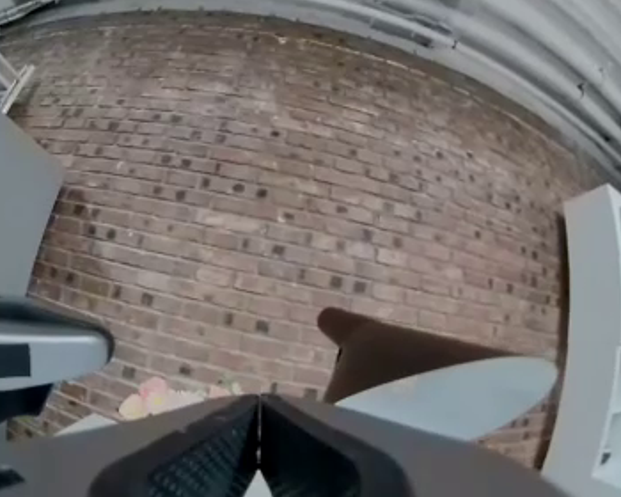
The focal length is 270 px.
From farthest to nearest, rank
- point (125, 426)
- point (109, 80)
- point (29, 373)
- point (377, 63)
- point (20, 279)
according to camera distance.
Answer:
1. point (377, 63)
2. point (109, 80)
3. point (20, 279)
4. point (29, 373)
5. point (125, 426)

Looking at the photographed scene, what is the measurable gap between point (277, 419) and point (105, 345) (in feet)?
0.367

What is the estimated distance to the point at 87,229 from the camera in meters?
0.696

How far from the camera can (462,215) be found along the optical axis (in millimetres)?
1015

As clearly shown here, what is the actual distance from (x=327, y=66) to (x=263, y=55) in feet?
0.913

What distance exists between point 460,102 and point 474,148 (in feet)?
0.901

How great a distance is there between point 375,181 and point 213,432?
97.1 cm

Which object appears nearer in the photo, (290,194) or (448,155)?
(290,194)

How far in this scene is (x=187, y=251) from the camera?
2.489 ft

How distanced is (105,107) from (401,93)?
4.120ft

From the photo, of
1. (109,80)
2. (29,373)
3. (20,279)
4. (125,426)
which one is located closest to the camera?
(125,426)

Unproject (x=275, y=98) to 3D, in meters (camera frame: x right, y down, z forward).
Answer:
(-0.118, -0.579, 0.952)

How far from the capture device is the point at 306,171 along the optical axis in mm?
904

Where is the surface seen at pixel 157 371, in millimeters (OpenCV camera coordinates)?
(-442, 368, 661)

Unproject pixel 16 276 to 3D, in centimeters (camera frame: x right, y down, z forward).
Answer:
(-84.9, 7.8, 50.1)

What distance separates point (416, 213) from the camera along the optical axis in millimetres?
966

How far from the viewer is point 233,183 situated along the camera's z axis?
837 mm

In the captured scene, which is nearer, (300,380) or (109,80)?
(300,380)

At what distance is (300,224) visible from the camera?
2.813ft

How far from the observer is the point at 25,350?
0.084 metres

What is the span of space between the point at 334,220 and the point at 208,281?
447mm

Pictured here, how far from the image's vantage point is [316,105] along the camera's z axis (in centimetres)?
98.2
